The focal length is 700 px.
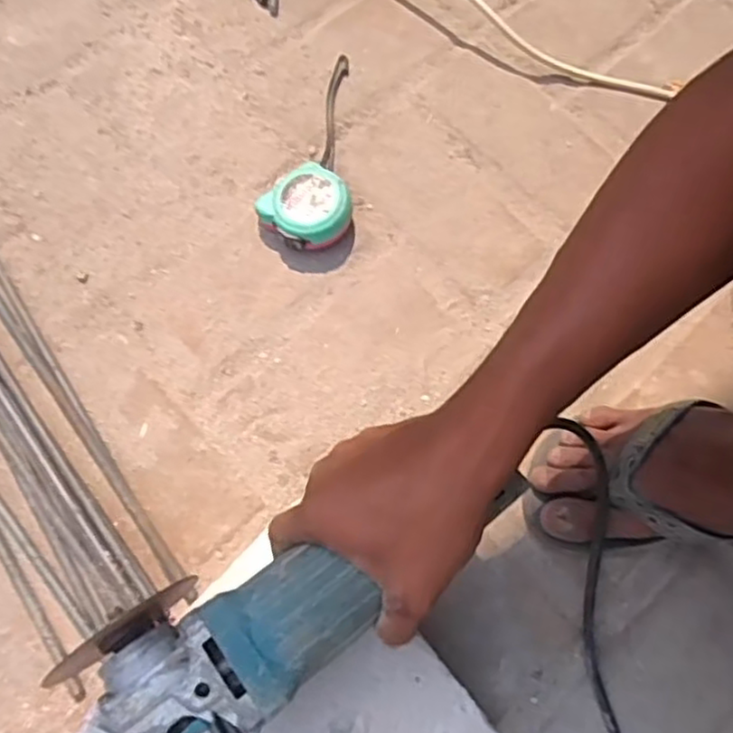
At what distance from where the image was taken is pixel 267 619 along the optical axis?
35.2 centimetres

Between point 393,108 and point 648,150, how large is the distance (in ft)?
1.17

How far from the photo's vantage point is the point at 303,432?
0.53 metres

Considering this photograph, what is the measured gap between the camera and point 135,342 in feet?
1.81

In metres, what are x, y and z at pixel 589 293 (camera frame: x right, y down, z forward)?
(0.102, -0.034, 0.321)

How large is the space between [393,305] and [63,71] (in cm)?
38.2

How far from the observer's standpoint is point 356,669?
422 millimetres

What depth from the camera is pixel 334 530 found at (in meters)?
0.36

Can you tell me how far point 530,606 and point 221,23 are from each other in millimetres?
573

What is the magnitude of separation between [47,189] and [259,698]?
18.08 inches

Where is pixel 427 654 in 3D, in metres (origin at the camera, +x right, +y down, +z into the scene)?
(0.036, 0.171, 0.426)

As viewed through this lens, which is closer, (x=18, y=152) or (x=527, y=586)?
(x=527, y=586)

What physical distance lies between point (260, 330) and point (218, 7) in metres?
0.33

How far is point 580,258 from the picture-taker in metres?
0.33

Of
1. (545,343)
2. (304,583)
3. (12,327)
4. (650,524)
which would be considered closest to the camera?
(545,343)

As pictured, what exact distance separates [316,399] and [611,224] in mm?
284

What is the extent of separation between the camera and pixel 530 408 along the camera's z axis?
33.4cm

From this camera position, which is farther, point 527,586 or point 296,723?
point 527,586

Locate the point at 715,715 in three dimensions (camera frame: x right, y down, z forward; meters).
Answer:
(0.236, 0.235, 0.490)

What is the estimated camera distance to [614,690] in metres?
0.49

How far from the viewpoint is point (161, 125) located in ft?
2.01

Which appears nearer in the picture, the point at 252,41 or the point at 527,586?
the point at 527,586

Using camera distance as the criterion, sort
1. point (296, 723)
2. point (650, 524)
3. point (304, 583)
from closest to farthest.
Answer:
point (304, 583)
point (296, 723)
point (650, 524)
